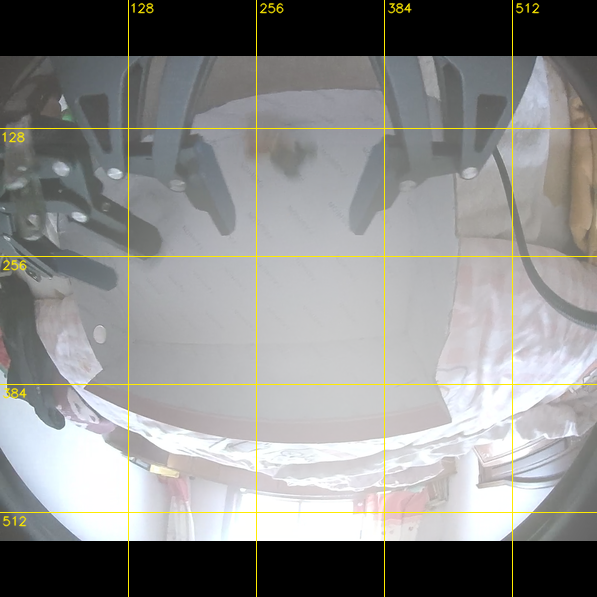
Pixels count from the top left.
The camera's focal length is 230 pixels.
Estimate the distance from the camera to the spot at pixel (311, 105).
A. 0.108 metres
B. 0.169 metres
A. 0.108 metres
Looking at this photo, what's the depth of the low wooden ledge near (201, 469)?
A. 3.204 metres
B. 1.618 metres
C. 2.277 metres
B. 1.618 metres
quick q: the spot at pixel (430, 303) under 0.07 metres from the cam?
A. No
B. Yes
A. No
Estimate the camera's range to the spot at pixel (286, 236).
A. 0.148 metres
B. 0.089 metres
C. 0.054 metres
A. 0.148 metres
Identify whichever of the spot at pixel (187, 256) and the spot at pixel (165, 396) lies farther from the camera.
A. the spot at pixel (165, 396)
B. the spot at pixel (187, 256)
B. the spot at pixel (187, 256)
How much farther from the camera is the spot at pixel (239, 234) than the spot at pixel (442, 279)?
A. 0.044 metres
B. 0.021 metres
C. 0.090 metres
A. 0.044 metres
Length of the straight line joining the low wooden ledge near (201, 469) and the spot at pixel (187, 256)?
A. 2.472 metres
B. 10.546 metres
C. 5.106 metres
A. 2.472 metres
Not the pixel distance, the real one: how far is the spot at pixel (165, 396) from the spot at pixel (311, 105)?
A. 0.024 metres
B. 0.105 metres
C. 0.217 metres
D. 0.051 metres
C. 0.217 metres
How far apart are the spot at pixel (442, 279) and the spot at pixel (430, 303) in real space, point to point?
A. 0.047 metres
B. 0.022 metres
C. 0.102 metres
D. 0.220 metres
B. 0.022 metres
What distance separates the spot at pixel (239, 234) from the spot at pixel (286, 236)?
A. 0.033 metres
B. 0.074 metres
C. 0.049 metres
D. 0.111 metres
A. 0.033 metres
